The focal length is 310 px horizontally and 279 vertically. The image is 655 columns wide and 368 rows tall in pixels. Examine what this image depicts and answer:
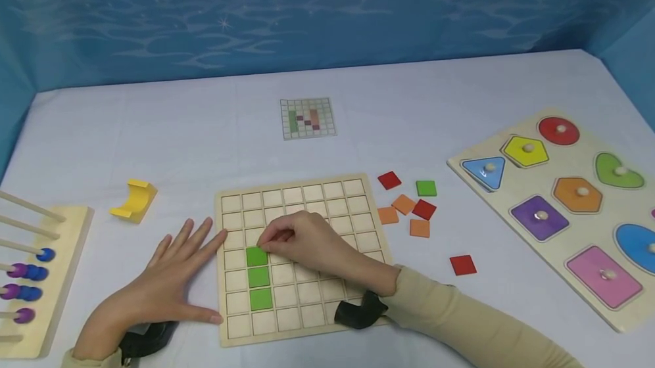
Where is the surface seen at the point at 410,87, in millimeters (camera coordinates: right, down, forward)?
(142, -184, 559)

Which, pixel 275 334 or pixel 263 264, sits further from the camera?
pixel 263 264

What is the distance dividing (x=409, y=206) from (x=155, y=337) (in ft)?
1.18

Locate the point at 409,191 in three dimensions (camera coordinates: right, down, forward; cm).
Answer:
(11.6, 1.3, 45.6)

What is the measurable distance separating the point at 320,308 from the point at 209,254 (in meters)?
0.16

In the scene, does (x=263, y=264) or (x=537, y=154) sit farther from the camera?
(x=537, y=154)

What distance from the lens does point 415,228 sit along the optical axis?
0.43 m

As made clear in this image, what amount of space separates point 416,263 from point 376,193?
0.12 m

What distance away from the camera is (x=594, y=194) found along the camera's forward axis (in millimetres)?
460

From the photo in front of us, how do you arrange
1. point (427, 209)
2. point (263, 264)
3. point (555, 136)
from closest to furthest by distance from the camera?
point (263, 264) → point (427, 209) → point (555, 136)

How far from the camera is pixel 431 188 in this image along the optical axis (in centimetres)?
45.9

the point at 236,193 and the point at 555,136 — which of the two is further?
the point at 555,136

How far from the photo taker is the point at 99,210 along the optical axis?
428 millimetres

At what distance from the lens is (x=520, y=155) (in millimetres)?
484

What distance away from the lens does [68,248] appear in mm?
386

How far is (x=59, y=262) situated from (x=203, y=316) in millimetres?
212

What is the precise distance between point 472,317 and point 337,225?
7.48 inches

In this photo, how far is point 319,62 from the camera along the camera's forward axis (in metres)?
0.57

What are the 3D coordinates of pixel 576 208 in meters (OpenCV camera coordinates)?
(0.334, 0.037, 0.448)

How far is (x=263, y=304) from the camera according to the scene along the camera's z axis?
0.37m

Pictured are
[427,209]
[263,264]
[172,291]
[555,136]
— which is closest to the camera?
[172,291]

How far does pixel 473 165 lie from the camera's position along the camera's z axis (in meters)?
0.47

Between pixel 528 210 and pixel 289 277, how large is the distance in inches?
13.30
